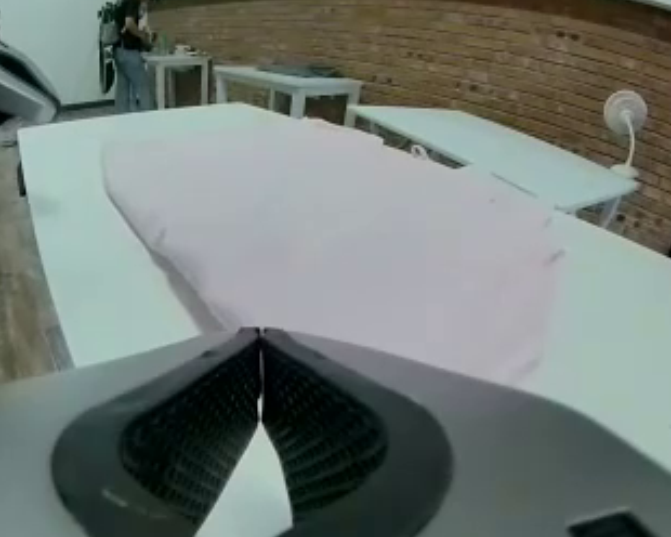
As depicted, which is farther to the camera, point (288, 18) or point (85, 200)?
point (288, 18)

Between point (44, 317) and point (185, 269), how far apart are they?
45.93 inches

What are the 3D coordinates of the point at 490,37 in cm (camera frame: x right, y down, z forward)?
(85.7, -110.3, 137.9)

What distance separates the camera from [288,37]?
1.976 metres

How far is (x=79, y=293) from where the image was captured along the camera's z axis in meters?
0.204

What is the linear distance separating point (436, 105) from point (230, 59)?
1.878 meters

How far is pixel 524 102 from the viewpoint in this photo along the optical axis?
146.0cm

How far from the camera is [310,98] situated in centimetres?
212.9

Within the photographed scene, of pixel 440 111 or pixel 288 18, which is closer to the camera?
pixel 440 111

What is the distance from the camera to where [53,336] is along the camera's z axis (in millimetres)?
897

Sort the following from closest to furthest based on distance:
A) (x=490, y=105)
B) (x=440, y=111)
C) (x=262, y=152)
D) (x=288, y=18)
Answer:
1. (x=262, y=152)
2. (x=440, y=111)
3. (x=490, y=105)
4. (x=288, y=18)

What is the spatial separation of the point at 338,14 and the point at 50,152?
203.1cm

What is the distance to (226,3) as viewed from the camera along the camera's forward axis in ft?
6.897

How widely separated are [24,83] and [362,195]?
396 millimetres

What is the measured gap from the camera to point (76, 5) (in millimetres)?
2166

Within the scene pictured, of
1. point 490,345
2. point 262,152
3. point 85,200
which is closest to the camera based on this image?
point 490,345

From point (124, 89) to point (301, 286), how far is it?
3.207 m

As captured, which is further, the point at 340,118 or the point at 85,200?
the point at 340,118

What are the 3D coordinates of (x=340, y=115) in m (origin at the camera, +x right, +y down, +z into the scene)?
(0.066, -1.013, 2.062)

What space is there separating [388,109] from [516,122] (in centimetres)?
85.4

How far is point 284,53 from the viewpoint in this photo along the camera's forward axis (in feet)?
6.766

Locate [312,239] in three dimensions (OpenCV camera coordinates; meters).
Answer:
(-0.020, -0.026, 0.303)

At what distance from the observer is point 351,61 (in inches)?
72.22
